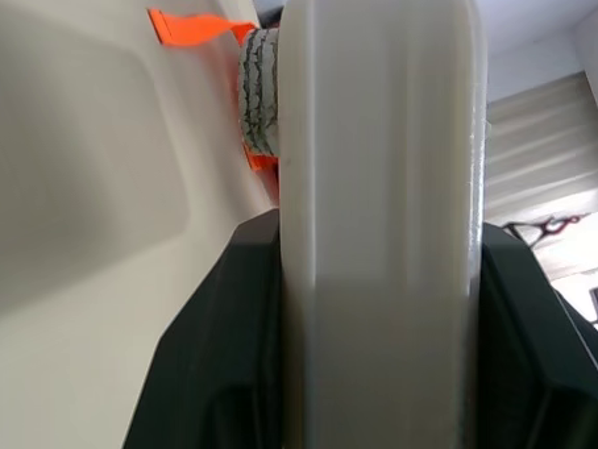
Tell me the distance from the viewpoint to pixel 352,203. Pixel 352,203 has a depth from the camera of 67 mm.
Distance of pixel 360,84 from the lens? From the lens, pixel 360,84 is about 67 mm away.
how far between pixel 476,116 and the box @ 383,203 The segment joining pixel 476,116 and the box @ 383,203 has a length of 17 mm.
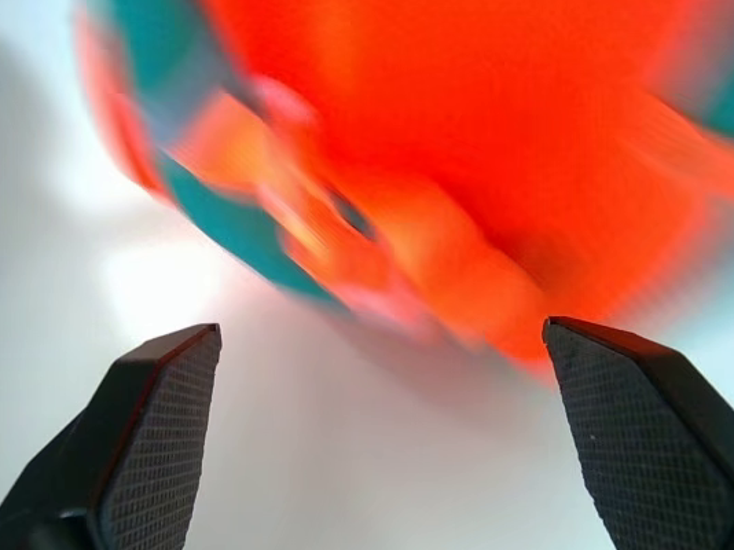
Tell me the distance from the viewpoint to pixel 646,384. Pixel 646,384 has a depth from the camera of 73 mm.
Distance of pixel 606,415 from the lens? From the lens, pixel 606,415 is about 82 mm away.
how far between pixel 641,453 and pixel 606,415 The segment joining pixel 641,453 and pixel 606,415 has a length of 10 mm.
